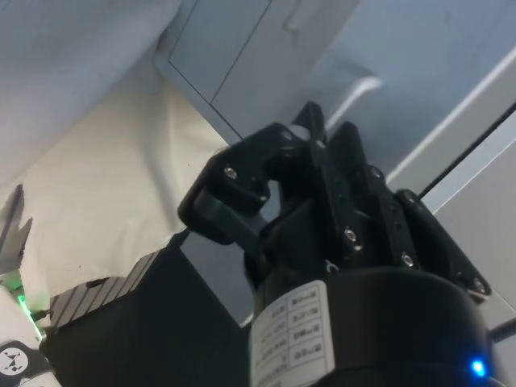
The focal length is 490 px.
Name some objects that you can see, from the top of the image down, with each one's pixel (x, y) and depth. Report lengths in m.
1. gray metal cabinet: [215, 33], 0.513 m
2. gray metal cabinet: [289, 39], 0.467 m

